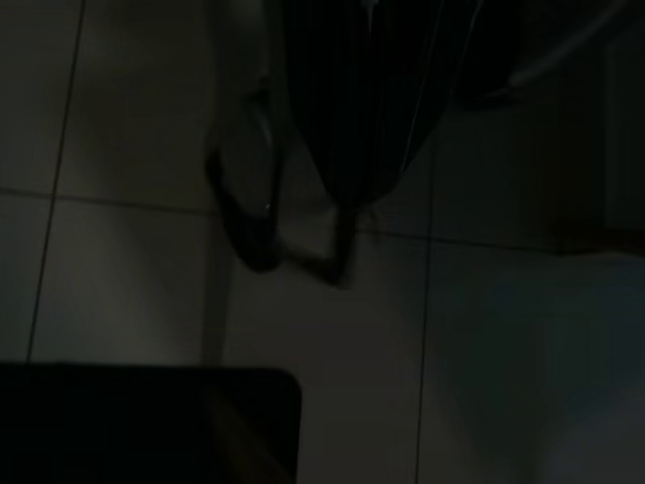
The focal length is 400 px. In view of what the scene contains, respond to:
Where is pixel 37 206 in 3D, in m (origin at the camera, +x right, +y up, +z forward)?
(-0.415, 0.063, 0.574)

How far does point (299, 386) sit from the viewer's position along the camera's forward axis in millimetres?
640

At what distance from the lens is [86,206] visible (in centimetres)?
59.0

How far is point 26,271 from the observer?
1.858 ft

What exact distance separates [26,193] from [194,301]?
288 mm

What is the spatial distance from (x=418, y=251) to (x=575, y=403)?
0.476m

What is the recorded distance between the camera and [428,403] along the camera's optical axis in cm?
69.7

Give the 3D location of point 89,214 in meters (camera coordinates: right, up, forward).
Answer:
(-0.349, 0.052, 0.590)

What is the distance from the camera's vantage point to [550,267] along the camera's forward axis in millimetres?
809

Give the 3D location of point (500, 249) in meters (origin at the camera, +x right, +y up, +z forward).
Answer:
(0.345, 0.000, 0.775)

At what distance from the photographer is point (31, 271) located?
0.568m

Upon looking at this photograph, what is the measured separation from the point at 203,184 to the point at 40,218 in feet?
0.773

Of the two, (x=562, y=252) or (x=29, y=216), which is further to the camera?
(x=562, y=252)

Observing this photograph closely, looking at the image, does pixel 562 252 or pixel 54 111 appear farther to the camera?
pixel 562 252

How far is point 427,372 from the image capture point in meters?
0.697

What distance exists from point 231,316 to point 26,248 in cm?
30.7

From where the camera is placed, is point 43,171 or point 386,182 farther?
point 43,171

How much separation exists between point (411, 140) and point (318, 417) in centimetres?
63.9

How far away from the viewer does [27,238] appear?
569 millimetres

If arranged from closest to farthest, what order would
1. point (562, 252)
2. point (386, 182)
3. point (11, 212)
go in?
1. point (386, 182)
2. point (11, 212)
3. point (562, 252)

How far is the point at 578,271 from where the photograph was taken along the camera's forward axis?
822mm

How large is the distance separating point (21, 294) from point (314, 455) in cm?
50.2

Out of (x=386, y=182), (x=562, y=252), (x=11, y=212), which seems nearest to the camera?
(x=386, y=182)
